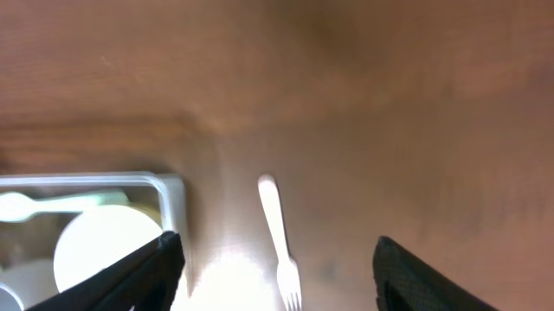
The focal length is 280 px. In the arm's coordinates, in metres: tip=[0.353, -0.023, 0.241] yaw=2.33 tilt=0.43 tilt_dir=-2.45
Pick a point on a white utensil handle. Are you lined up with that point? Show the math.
White utensil handle: pixel (268, 190)
Going straight down, the gripper lands at: (268, 183)
Gap right in the image ≈ 0.000 m
Gap up in the image ≈ -0.009 m
Image right, in the arm's axes = (cos(yaw), sin(yaw)) = (cos(2.33), sin(2.33)) = (-0.688, 0.725)
Image up, in the arm's axes = (-sin(yaw), cos(yaw)) = (-0.725, -0.688)
Move = gap right · image right + gap up · image up = 0.000 · (-0.688, 0.725) + (-0.009) · (-0.725, -0.688) = (0.007, 0.006) m
Target = tip + move = (0.353, -0.023) + (0.007, 0.006) = (0.360, -0.017) m
Distance to move = √(0.007² + 0.006²) = 0.009 m
Lined up (within 0.02 m)? 0.009 < 0.02, so yes
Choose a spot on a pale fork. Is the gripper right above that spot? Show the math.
Pale fork: pixel (287, 268)
Going straight down, the gripper lands at: (268, 183)
Gap right in the image ≈ 0.025 m
Gap up in the image ≈ -0.108 m
Image right, in the arm's axes = (cos(yaw), sin(yaw)) = (cos(2.33), sin(2.33)) = (-0.688, 0.725)
Image up, in the arm's axes = (-sin(yaw), cos(yaw)) = (-0.725, -0.688)
Move = gap right · image right + gap up · image up = 0.025 · (-0.688, 0.725) + (-0.108) · (-0.725, -0.688) = (0.061, 0.092) m
Target = tip + move = (0.353, -0.023) + (0.061, 0.092) = (0.414, 0.069) m
Distance to move = √(0.061² + 0.092²) = 0.110 m
Lined up (within 0.02 m)? 0.110 ≥ 0.02, so no
